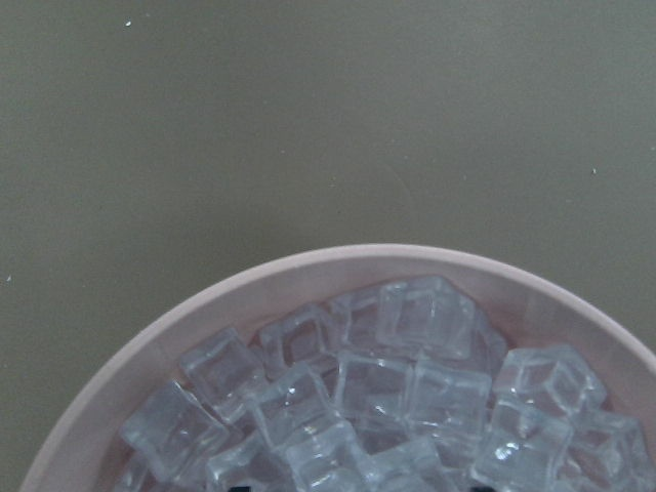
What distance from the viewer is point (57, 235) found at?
0.227m

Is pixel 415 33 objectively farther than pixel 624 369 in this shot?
Yes

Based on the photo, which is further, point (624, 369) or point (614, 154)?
point (614, 154)

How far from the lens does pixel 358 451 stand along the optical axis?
145 mm

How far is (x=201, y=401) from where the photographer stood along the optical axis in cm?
15.5

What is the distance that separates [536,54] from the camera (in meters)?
0.241

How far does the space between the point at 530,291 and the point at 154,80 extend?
0.210 meters

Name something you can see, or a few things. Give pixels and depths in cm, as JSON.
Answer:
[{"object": "ice", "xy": [414, 390], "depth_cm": 15.0}]

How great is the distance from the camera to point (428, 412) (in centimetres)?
14.9

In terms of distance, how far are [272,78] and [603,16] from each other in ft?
0.569

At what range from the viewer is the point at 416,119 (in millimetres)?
236

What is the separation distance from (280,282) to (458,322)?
2.33 inches

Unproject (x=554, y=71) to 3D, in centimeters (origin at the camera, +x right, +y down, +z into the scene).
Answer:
(11.4, -9.0, 24.0)

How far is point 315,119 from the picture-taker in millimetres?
236

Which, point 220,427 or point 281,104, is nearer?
point 220,427

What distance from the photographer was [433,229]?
22.9 cm

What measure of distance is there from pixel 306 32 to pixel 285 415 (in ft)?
0.612

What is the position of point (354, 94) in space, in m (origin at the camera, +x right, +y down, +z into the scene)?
(0.013, -0.077, 0.238)
